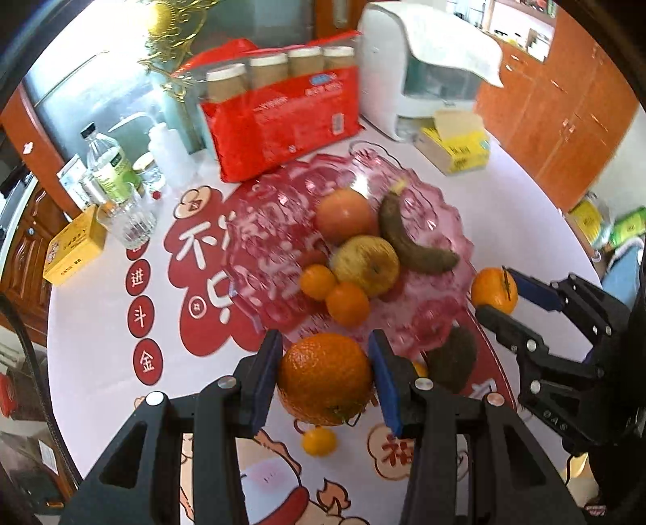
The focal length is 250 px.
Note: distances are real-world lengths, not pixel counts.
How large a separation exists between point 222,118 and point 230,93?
3.9 cm

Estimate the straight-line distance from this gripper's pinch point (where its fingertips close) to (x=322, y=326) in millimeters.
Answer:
122

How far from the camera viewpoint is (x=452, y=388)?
0.207 m

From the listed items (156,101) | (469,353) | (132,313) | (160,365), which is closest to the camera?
(469,353)

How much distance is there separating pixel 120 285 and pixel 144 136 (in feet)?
0.982

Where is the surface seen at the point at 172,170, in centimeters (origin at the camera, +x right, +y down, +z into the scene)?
(-26.6, -18.5, 35.7)

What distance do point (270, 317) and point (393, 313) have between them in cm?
13.0

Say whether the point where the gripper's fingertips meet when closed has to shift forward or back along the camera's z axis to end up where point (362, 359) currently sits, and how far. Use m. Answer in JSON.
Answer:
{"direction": "back", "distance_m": 0.029}

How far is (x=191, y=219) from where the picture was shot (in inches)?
14.03

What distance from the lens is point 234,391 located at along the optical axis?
0.072 m

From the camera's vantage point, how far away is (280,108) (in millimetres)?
307

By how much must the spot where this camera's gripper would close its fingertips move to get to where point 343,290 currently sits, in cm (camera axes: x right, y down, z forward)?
(2.2, -1.9, 10.9)

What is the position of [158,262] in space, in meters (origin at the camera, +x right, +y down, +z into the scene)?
(-0.250, -0.018, 0.321)

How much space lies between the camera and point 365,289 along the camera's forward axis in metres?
0.253

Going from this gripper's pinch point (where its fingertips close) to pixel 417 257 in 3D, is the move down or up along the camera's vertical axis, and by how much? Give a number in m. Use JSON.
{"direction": "up", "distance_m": 0.053}

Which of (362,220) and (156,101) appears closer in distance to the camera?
(362,220)

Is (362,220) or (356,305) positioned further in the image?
(362,220)

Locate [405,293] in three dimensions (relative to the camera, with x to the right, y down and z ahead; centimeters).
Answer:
(9.9, 2.3, 28.0)

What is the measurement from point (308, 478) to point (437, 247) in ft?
1.011

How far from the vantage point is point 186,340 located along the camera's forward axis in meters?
0.270

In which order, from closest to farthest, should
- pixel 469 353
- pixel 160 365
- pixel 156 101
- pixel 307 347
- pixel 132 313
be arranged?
pixel 307 347 < pixel 469 353 < pixel 160 365 < pixel 132 313 < pixel 156 101

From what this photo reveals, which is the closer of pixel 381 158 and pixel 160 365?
pixel 160 365

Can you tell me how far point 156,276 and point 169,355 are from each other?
0.124 m

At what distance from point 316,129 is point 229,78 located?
7.17 inches

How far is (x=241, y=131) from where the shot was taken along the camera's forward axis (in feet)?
0.995

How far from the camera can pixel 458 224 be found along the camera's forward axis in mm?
264

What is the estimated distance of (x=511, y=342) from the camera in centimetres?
11.8
